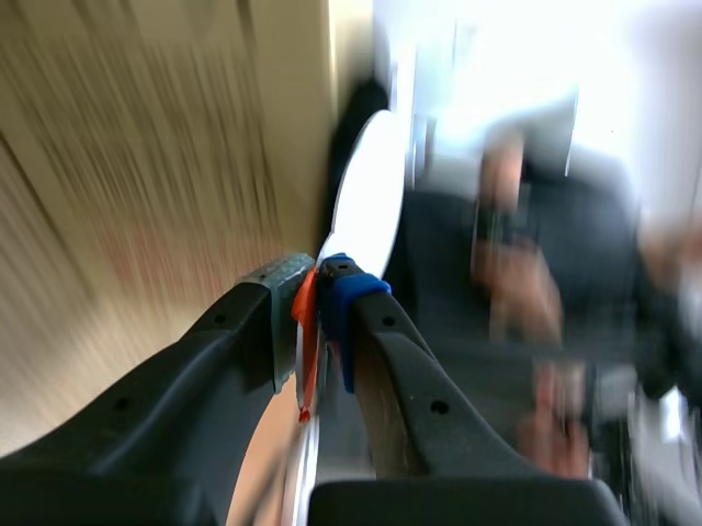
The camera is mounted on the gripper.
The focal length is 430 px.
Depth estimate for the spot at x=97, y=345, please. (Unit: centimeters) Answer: 18.6 cm
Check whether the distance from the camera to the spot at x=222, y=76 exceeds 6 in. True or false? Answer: false
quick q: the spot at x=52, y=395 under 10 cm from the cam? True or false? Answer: false
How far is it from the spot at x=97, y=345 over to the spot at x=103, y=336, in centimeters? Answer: 0.5 cm
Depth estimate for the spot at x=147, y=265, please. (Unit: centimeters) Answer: 16.5 cm
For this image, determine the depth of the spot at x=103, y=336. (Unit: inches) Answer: 7.5 in
